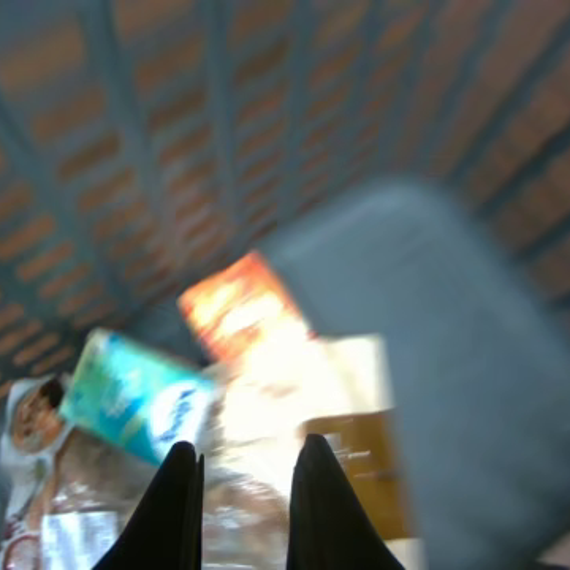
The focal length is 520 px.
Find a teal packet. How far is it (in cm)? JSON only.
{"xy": [136, 401], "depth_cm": 26.5}
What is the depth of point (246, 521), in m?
0.270
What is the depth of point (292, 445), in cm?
27.4
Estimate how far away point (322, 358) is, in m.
0.297
